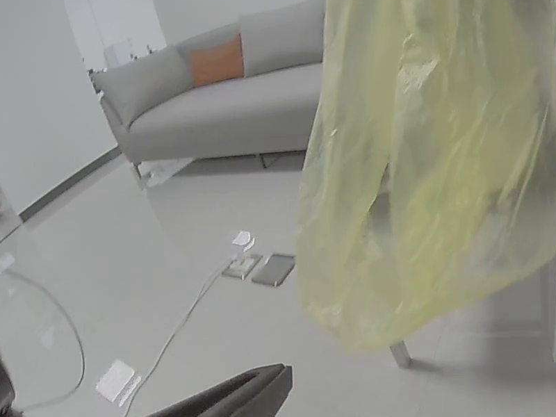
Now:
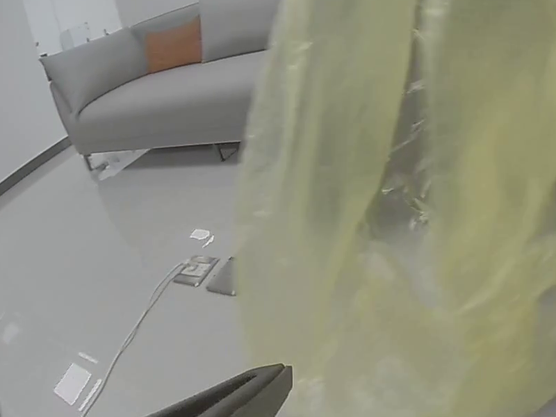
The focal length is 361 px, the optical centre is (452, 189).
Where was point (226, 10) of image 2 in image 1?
[264, 30]
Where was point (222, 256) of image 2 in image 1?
[265, 254]
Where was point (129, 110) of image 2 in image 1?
[177, 123]
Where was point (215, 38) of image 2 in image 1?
[255, 55]
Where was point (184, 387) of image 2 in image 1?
[229, 364]
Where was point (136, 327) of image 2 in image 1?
[187, 315]
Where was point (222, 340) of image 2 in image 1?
[265, 324]
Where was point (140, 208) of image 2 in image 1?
[189, 212]
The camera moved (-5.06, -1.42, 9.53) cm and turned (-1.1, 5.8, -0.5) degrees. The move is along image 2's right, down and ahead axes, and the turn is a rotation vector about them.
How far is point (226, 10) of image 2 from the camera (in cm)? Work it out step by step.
Same point in image 1: (264, 30)
Lens distortion: too large to triangulate
Depth ≈ 159.7 cm
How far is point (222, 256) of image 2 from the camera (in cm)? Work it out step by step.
Same point in image 1: (265, 254)
Lens distortion: too large to triangulate
Depth ≈ 98.8 cm
